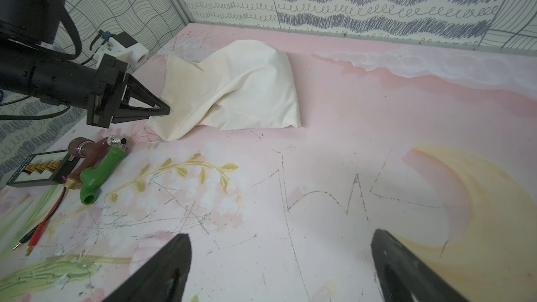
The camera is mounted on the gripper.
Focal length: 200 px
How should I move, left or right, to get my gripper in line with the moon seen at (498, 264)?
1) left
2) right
2
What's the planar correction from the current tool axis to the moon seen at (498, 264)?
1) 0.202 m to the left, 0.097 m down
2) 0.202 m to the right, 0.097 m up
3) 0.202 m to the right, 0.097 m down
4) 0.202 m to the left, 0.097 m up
3
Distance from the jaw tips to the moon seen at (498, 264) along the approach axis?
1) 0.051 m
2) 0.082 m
1
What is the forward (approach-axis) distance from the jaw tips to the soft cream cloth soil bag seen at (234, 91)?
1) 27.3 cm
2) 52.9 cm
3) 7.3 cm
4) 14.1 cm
1
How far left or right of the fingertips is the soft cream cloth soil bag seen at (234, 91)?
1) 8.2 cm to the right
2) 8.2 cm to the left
2
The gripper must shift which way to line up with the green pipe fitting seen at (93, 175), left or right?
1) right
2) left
2
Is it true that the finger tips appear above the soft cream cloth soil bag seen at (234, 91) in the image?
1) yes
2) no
2
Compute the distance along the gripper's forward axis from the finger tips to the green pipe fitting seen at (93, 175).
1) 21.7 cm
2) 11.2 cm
1
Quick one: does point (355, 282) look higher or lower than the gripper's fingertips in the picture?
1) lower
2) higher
1
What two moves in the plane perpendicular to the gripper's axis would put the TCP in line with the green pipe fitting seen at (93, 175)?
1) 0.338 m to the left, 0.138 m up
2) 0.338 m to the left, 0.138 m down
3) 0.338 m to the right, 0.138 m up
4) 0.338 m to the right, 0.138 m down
2
